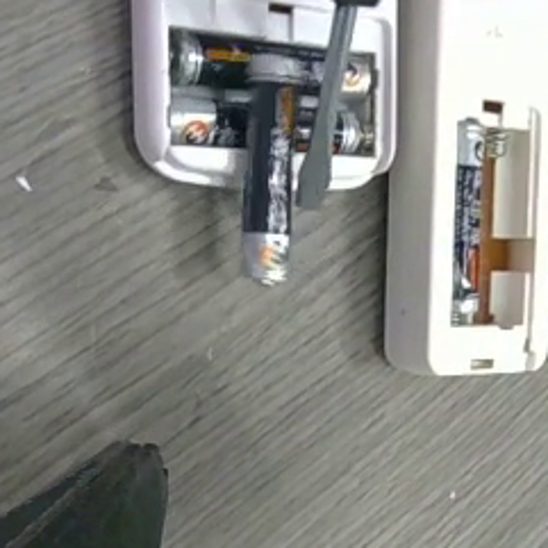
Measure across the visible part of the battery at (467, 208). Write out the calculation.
Real span ≈ 4.5 cm
Opposite edges: (464, 324), (471, 119)
Apparent span = sqrt((471 - 464)^2 + (324 - 119)^2) = 205 px
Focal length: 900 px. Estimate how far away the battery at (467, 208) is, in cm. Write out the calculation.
Depth = focal length * real span / apparent span = 900 * 4.5 / 205 = 19.8 cm
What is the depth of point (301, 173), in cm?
17.4
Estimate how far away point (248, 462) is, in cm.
19.6
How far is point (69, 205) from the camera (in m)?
0.170
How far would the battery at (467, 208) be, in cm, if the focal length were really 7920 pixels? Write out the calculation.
Depth = focal length * real span / apparent span = 7920 * 4.5 / 205 = 173.9 cm
